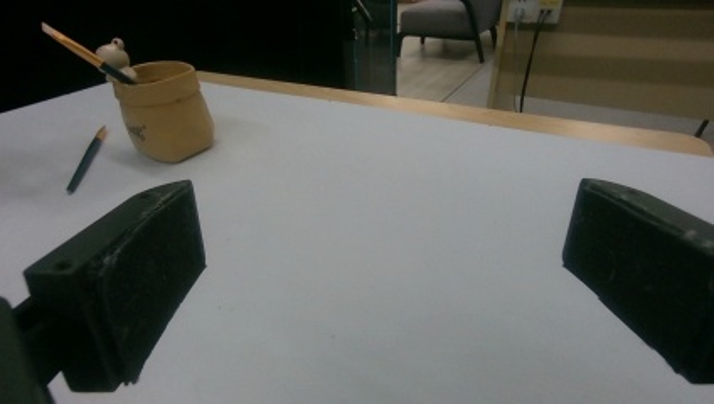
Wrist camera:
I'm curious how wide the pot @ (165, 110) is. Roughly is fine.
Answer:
7 cm.
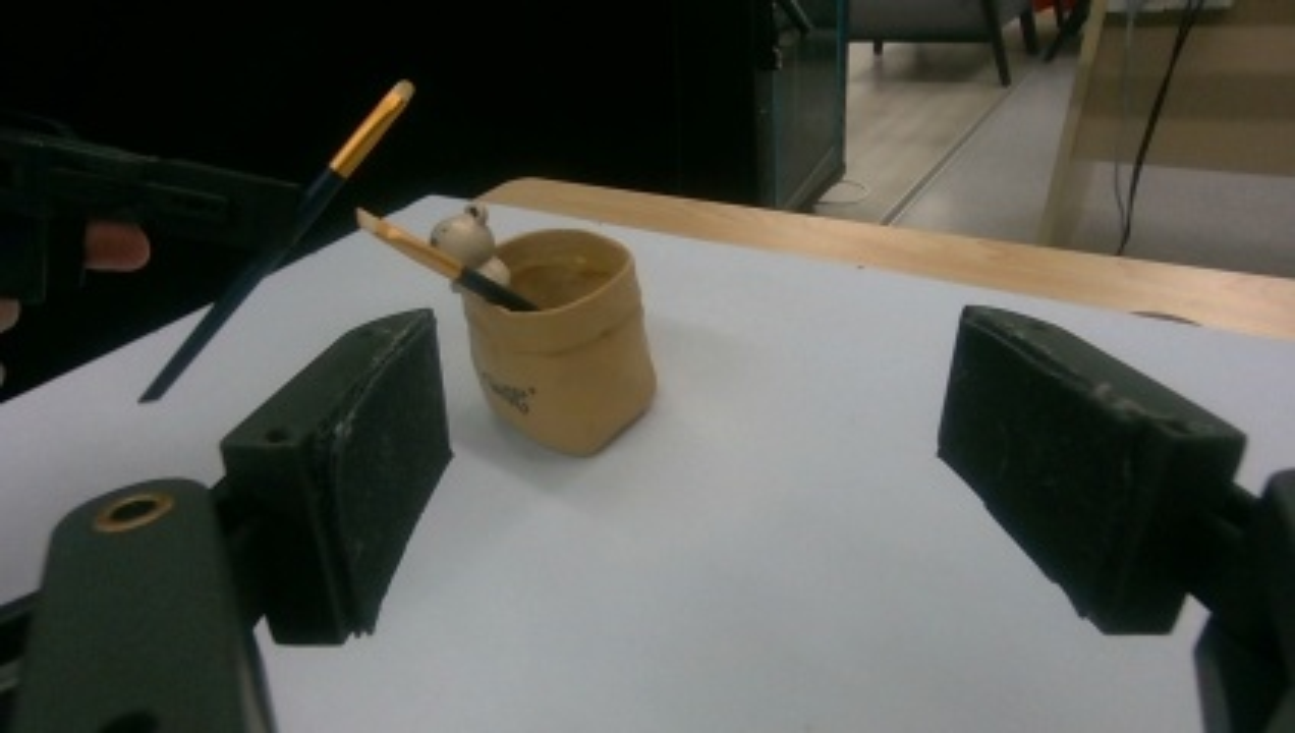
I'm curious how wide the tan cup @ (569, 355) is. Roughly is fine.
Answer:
7 cm.
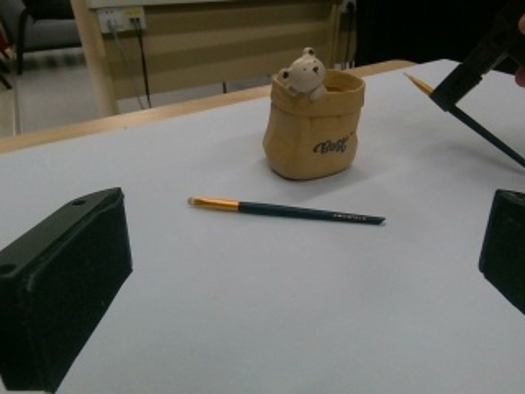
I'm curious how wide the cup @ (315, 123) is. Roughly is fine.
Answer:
7 cm.
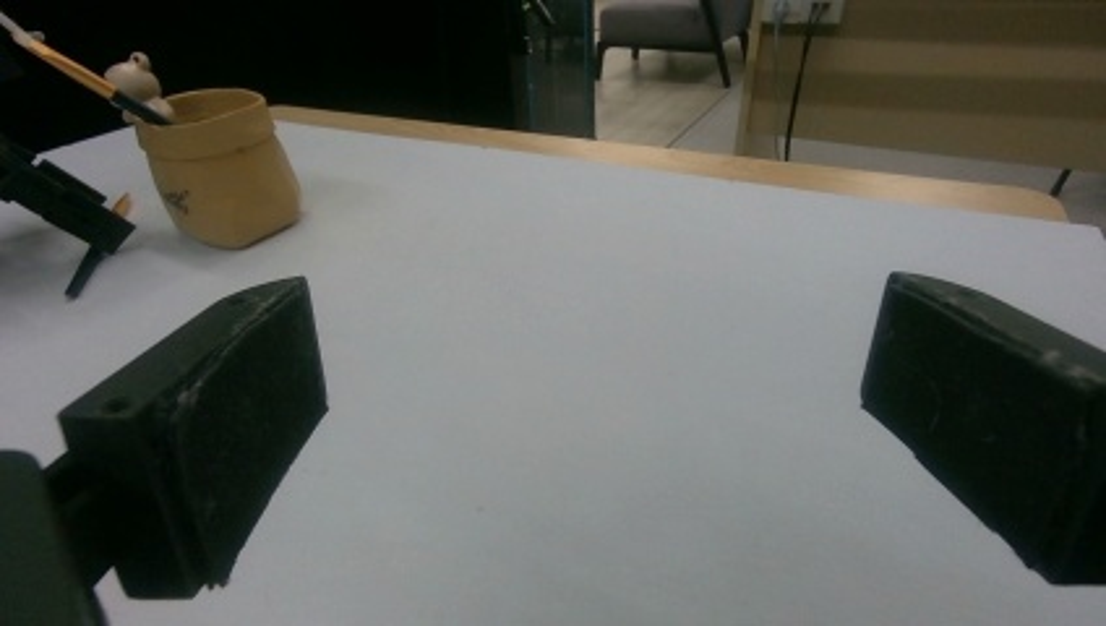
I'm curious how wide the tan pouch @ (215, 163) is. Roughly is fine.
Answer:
7 cm.
